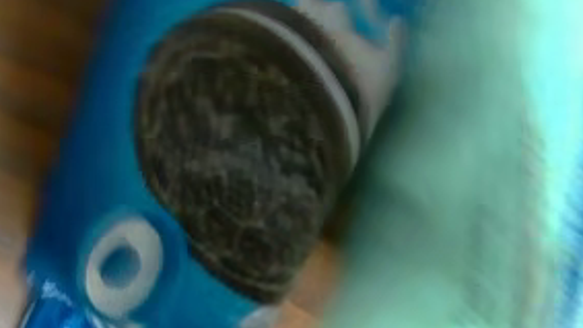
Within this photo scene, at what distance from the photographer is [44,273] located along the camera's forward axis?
0.11 metres

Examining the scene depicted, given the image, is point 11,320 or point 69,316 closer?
point 69,316

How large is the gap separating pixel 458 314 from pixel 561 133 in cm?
3.4

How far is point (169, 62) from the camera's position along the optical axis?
103mm

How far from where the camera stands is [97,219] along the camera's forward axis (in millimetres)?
104

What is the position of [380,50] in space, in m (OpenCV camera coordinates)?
(0.014, -0.018, 0.112)

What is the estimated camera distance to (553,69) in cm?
11.5

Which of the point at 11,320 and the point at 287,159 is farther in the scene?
the point at 11,320

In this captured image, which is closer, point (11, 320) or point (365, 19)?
point (365, 19)

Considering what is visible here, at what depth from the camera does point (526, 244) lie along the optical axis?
0.388ft

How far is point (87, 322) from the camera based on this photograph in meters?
0.10

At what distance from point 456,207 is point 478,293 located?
15 mm

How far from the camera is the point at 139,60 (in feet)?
0.34

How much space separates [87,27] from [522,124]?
0.271 feet

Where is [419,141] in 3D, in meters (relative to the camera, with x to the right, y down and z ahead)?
(0.021, -0.004, 0.115)

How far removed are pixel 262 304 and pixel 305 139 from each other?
2.7 cm

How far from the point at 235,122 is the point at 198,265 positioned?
23 millimetres

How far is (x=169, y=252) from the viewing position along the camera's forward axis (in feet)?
0.34

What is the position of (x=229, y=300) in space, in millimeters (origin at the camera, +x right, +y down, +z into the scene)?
(-10, 21, 103)

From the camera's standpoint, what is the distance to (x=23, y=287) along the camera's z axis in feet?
0.44

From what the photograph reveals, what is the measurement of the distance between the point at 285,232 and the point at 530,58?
0.05 metres
